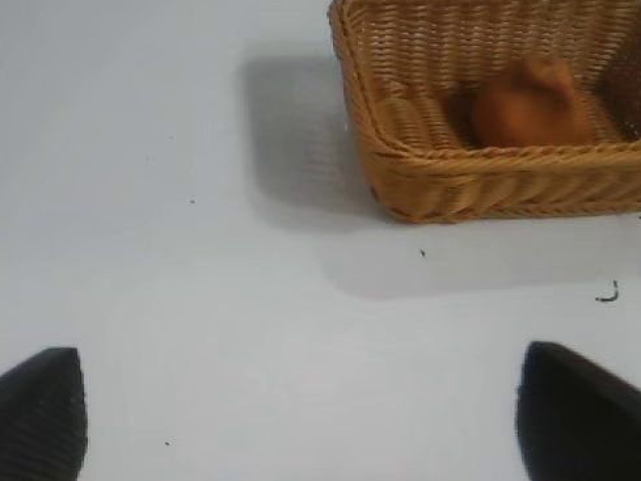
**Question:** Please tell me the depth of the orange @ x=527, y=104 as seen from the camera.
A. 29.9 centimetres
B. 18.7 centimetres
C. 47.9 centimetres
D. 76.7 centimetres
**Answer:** C. 47.9 centimetres

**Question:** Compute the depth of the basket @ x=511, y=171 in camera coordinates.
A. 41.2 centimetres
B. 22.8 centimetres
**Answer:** A. 41.2 centimetres

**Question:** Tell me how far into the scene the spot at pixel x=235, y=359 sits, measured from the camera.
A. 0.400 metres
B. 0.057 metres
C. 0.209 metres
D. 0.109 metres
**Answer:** A. 0.400 metres

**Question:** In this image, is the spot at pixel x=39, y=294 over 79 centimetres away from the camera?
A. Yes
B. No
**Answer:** B. No

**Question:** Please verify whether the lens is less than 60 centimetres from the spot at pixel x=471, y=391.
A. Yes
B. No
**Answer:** A. Yes

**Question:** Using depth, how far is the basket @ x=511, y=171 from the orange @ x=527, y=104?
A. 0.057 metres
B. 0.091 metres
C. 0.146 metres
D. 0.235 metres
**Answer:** B. 0.091 metres

